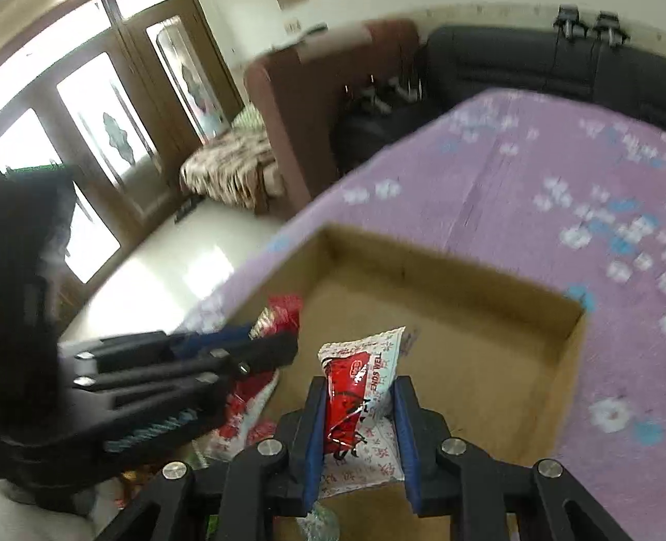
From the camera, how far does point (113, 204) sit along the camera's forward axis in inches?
89.32

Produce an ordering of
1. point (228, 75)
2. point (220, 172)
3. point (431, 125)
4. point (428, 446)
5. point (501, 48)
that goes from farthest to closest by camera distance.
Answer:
1. point (228, 75)
2. point (220, 172)
3. point (501, 48)
4. point (431, 125)
5. point (428, 446)

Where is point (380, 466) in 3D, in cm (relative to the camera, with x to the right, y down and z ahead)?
(1.4, 6.3, 8.8)

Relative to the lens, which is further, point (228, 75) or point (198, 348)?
point (228, 75)

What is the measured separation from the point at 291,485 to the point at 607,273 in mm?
250

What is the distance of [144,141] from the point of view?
2.310 metres

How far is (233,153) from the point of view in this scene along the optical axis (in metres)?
1.913

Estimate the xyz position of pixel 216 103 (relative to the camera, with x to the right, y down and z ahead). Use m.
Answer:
(-1.173, -1.659, 2.682)

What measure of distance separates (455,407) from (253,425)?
0.122m

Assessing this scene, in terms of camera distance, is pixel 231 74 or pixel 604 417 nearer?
pixel 604 417

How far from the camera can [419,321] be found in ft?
0.664

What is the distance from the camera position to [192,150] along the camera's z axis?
266.4 cm

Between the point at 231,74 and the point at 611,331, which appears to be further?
the point at 231,74

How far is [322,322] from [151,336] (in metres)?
0.121

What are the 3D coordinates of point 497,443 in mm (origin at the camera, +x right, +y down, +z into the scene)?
(86, 90, 132)

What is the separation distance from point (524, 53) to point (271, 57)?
98.7cm

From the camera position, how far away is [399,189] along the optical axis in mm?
314

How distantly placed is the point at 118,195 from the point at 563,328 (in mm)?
3033

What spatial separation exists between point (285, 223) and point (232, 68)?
6.967 feet

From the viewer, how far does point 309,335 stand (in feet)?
0.737

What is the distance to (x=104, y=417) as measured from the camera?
0.068m

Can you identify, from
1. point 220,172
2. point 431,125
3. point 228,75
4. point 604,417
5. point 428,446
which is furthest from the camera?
point 228,75

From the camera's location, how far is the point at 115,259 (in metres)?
2.409
